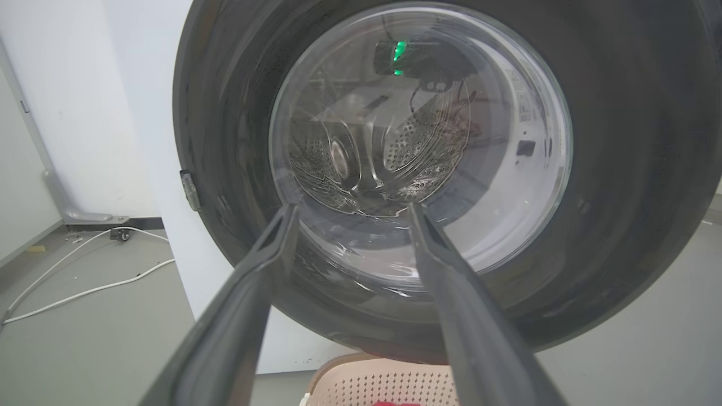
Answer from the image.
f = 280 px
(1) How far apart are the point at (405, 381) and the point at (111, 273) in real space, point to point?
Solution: 906 millimetres
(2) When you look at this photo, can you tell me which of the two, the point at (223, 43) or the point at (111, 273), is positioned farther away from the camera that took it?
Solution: The point at (111, 273)
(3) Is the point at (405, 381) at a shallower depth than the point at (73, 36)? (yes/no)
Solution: Yes
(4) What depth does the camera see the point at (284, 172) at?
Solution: 377 millimetres
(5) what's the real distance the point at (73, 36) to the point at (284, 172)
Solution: 876 millimetres
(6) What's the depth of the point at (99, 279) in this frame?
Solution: 797 millimetres
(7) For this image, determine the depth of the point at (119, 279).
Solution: 803 millimetres
